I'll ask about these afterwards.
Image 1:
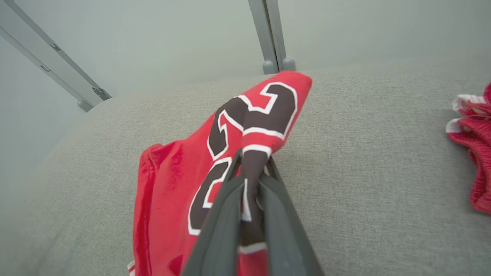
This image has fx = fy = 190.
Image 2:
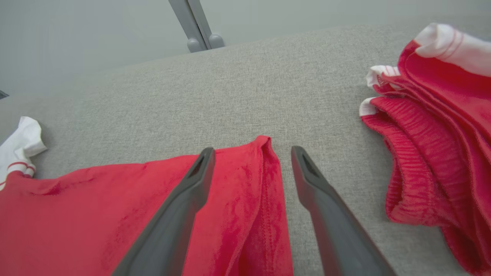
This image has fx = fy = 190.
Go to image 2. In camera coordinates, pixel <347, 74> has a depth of 196 mm.
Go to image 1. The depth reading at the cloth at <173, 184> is 195 mm.
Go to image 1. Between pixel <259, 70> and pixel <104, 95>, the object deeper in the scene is pixel <104, 95>.
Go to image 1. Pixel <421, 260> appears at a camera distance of 141 mm.
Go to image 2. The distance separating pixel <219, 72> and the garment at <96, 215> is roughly 197 mm.
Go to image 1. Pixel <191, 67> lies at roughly 768 mm from the camera.
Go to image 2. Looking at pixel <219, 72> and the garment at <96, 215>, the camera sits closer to the garment at <96, 215>.
